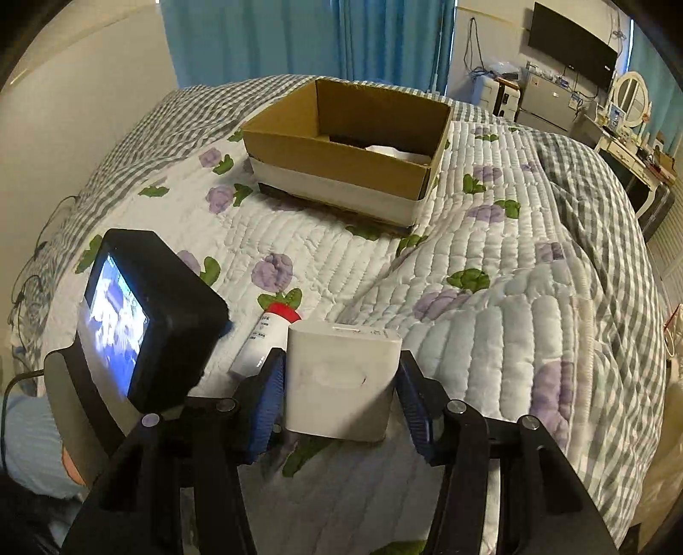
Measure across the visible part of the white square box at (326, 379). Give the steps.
Actual size: about 4.5 cm
Endpoints: (285, 374), (393, 388)
Apparent size = sqrt((393 - 285)^2 + (388 - 374)^2) = 109 px
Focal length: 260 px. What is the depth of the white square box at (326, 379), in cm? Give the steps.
Distance from the camera = focal length * actual size / apparent size = 260 * 4.5 / 109 = 10.7 cm
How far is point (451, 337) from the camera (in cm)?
12.6
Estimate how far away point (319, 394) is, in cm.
10.2
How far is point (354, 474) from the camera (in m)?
0.096
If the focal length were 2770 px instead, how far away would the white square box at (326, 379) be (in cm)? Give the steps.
Distance from the camera = focal length * actual size / apparent size = 2770 * 4.5 / 109 = 114.4 cm
